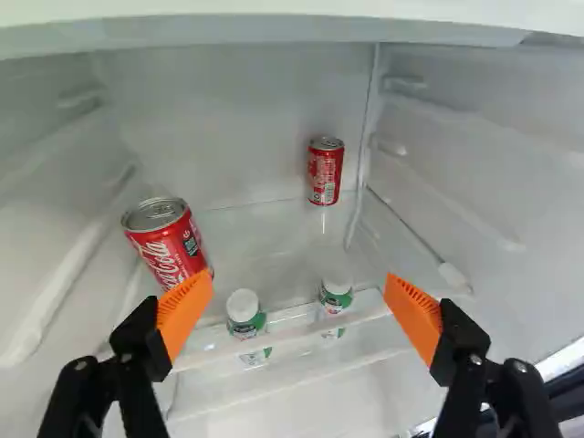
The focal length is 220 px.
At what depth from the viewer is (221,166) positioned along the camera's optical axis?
35.7 centimetres

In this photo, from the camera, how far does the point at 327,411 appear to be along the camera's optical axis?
1.303 feet

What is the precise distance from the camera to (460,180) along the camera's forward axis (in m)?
0.244

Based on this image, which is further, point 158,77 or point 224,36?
point 158,77

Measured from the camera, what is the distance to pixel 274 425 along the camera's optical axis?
0.377 m

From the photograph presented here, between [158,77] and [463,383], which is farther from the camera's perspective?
[158,77]

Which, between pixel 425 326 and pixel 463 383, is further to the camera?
pixel 425 326

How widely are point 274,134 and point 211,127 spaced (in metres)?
0.094

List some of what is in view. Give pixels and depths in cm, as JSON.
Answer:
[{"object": "see-thru ledge", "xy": [283, 341], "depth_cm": 21.2}]

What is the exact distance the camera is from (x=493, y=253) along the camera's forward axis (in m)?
0.222

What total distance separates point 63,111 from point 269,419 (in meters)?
0.514

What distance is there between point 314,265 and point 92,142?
15.89 inches

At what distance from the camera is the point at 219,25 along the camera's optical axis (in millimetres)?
77

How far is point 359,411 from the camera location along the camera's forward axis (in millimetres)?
399

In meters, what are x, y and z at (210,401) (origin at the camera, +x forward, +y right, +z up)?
(0.318, -0.132, -0.253)

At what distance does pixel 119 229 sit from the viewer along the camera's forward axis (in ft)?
0.832

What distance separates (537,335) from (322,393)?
1.162ft

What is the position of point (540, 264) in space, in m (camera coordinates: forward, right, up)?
(0.184, 0.208, -0.030)
